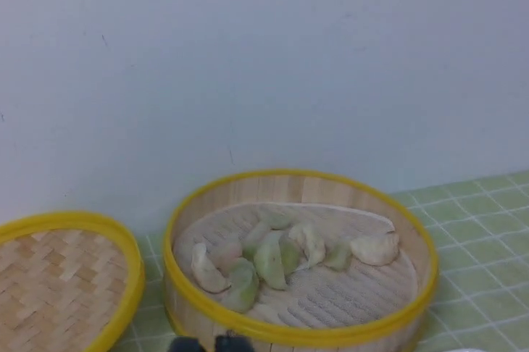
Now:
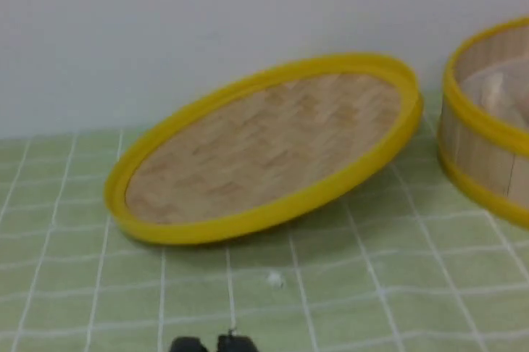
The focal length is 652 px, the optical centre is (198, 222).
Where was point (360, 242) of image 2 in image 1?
out of view
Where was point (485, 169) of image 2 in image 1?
[196, 327]
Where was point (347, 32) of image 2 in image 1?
[85, 189]
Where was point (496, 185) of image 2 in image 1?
[204, 340]
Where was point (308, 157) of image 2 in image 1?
[52, 323]
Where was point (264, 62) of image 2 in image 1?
[11, 215]
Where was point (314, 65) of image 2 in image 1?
[58, 221]
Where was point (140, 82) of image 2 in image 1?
out of view
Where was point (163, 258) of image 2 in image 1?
out of view
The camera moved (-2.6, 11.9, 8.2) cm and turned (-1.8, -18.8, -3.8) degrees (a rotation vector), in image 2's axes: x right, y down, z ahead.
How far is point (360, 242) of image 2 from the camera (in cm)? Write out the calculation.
In image 1: out of view, so can't triangulate
Estimated depth ≈ 47.2 cm
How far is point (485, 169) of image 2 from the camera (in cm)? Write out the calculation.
In image 1: (196, 327)
Lens distortion: small
With the camera's turn undone = (196, 327) rotated by (1.8, 18.8, 3.8) degrees = (410, 318)
Disparity in y = 318 − 169 = 149 px
Pixels from centre = 318 − 222 = 96 px
Depth = (focal length × move down − pixels from centre × move ahead) ÷ disparity = (652 × 11.9 − 96 × 8.2) ÷ 149 = (7758.8 − 787.2) ÷ 149 = 6971.6 ÷ 149 = 46.8 cm
